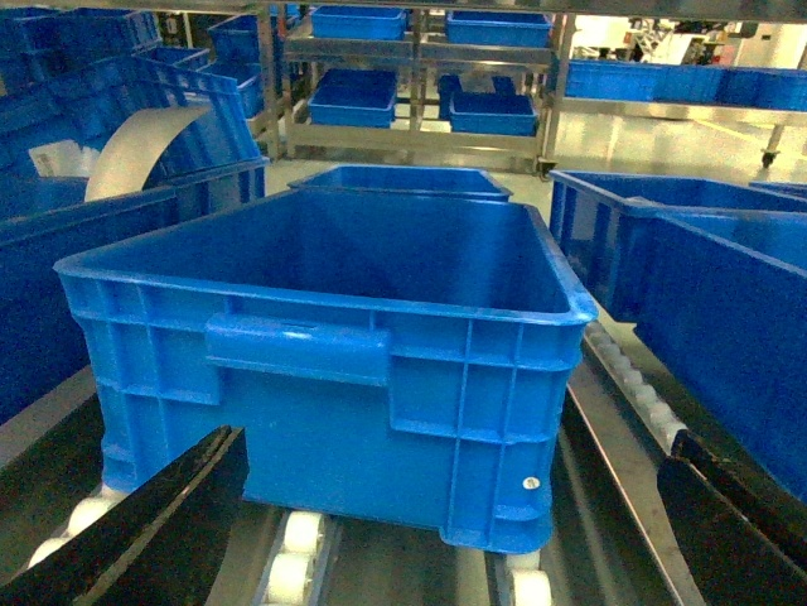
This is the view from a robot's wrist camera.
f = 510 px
Is the large blue crate at (387, 340) further left than the gripper is?
[A] No [B] Yes
-> B
distance camera the large blue crate at (387, 340)
[A] 19.8 cm [B] 27.8 cm
-> B
